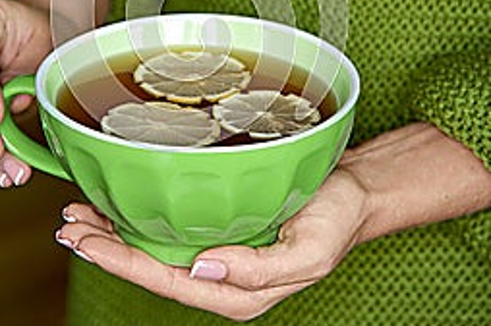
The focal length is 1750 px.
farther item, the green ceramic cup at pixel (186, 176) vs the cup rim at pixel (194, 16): The cup rim.
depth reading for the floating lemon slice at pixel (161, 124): 78.7 cm.
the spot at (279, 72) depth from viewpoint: 85.0 cm.
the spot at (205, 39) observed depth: 87.3 cm.
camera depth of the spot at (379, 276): 92.1 cm.
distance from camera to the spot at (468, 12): 87.5 cm.
